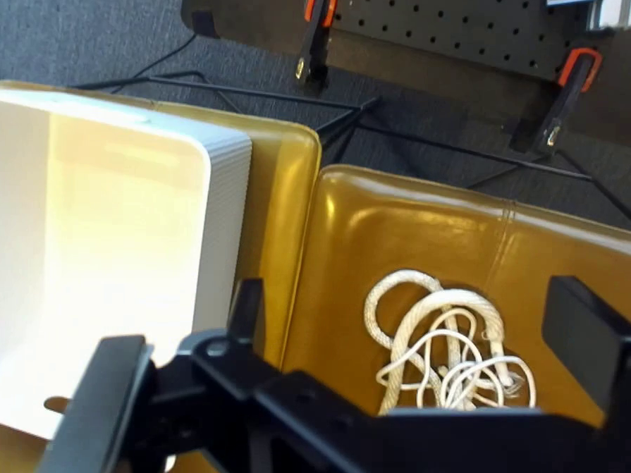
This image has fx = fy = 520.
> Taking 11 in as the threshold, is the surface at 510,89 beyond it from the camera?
yes
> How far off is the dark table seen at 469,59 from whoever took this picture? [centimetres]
I'd say 54.0 cm.
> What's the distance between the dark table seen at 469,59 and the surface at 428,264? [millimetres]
232 mm
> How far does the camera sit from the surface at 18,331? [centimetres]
It's 69.3 cm away.
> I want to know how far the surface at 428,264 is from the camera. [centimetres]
Roughly 61.7 cm.
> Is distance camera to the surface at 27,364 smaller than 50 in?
yes
